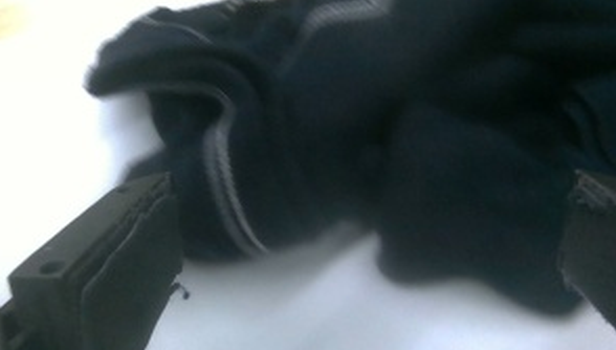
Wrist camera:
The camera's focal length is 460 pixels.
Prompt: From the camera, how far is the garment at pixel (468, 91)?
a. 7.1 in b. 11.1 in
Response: a

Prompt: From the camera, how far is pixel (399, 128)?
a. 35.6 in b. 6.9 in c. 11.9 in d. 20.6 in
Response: b

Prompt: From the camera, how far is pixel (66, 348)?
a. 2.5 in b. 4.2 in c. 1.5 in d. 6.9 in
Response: a

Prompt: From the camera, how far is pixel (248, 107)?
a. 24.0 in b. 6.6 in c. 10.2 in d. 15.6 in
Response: b

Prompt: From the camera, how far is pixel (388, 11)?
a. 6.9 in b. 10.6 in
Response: a

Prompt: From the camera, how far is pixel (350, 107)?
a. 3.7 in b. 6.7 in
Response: b

